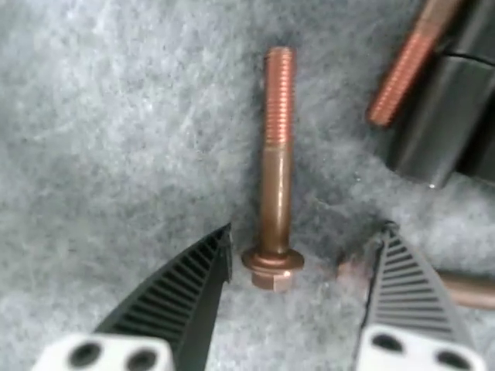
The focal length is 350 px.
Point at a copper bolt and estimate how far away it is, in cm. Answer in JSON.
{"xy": [277, 154], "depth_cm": 10.4}
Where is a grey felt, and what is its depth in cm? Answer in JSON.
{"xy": [116, 117], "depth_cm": 11.3}
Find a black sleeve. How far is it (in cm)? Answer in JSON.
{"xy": [432, 131], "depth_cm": 9.3}
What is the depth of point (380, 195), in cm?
11.3
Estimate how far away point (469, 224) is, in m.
0.113
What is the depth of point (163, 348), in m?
0.073
